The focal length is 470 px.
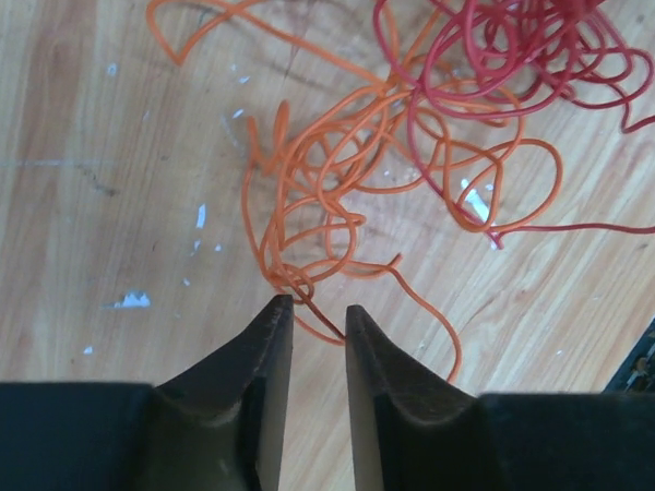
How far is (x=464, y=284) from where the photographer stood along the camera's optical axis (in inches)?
7.77

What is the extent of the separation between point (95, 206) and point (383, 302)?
0.374 feet

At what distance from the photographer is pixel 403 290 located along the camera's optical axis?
193mm

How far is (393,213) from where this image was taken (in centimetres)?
17.9

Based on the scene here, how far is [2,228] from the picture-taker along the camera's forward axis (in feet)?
0.51

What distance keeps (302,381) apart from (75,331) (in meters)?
0.09

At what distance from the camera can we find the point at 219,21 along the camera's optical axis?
0.474ft

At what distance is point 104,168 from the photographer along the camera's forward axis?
0.15 m

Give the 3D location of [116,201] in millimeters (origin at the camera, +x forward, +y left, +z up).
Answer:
(159, 72, 15)

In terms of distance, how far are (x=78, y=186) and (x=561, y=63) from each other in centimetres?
17.1

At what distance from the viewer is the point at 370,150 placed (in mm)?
168

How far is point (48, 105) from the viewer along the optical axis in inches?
5.70

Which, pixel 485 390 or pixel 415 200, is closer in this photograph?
pixel 415 200

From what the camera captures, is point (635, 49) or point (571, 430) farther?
point (635, 49)

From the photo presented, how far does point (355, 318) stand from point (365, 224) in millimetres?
58

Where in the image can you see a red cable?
[504,50]

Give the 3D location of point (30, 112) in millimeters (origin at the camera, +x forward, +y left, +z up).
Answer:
(144, 93, 41)

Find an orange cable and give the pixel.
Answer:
(330, 170)

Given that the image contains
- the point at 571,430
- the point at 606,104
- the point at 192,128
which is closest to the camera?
the point at 571,430
